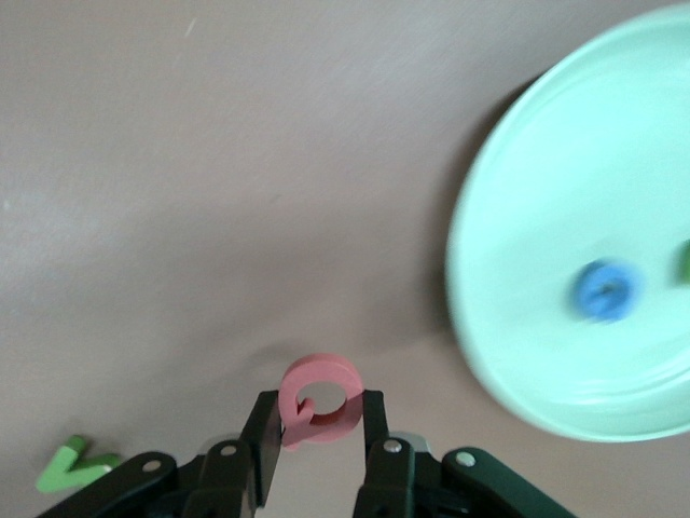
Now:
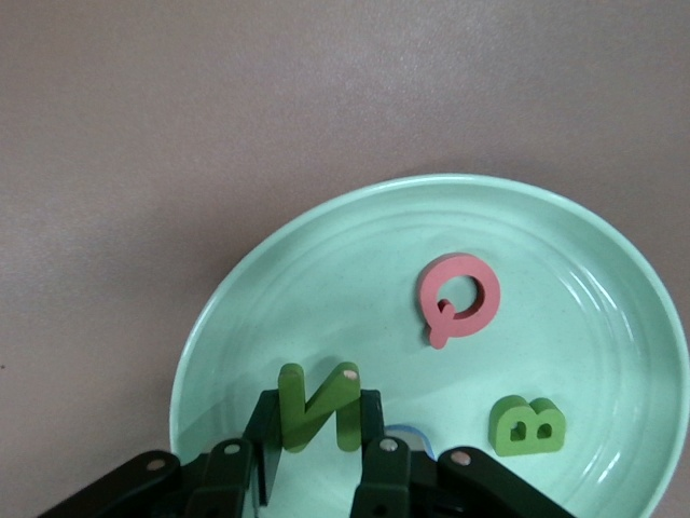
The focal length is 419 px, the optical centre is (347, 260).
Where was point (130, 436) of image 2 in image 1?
[376, 269]
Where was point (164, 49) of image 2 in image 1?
out of view
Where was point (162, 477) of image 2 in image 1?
on the gripper
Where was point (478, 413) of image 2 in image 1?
[668, 251]
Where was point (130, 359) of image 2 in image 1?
[387, 195]
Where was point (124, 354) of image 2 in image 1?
[382, 190]
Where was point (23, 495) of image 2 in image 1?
[276, 323]
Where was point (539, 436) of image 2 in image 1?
out of view
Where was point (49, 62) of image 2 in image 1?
out of view
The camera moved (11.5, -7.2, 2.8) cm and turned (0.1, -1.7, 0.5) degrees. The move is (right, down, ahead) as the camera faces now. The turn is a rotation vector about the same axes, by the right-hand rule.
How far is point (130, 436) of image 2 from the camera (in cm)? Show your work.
In image 1: (376, 269)
Lens distortion: small
Without the rotation = (376, 269) rotated by (-0.1, 1.7, -0.5) degrees = (389, 269)
Shift in x = 389 - 130 = 259 px
Pixels from centre = 389 - 347 = 42 px
Depth = (focal length · move right - pixels from centre · move ahead) / shift = (419 · 11.5 - 42 · 2.8) / 259 = (4818.5 - 117.6) / 259 = 4700.9 / 259 = 18.2 cm
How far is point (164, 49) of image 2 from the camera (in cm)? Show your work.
In image 1: out of view, so can't triangulate
Estimated depth ≈ 14.7 cm
